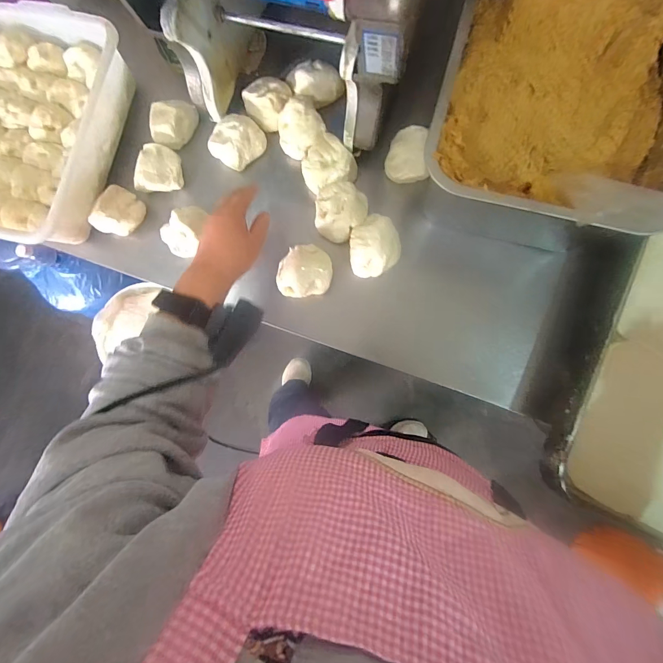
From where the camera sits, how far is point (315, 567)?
0.604 feet

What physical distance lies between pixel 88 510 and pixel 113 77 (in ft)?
1.956

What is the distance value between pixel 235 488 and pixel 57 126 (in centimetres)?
62.0

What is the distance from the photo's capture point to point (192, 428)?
33.8 cm

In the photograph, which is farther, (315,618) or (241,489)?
(241,489)

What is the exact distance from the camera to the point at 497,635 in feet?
0.600

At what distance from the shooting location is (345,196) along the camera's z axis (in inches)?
18.70

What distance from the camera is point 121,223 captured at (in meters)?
0.503

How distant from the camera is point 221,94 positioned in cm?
50.0

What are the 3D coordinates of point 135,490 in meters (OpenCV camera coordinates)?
(-0.113, 0.090, 0.203)

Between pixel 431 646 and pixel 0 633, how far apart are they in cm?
17.8

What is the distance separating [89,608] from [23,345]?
1696mm

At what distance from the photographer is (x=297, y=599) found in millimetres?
171

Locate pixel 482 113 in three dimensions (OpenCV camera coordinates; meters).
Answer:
(0.179, -0.262, 0.409)

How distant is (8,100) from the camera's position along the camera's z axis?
0.509 m

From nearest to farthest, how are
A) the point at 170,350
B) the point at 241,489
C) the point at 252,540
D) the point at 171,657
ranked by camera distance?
the point at 171,657, the point at 252,540, the point at 241,489, the point at 170,350

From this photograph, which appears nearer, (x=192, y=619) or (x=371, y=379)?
(x=192, y=619)

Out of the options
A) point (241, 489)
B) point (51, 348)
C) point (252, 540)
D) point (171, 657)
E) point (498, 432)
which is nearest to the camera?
point (171, 657)

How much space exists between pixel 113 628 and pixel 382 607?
0.116 meters

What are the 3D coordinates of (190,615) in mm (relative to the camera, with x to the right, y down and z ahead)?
(-61, 120, 155)

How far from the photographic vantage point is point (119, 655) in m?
0.136

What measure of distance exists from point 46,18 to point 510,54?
0.674 m

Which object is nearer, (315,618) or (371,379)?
(315,618)
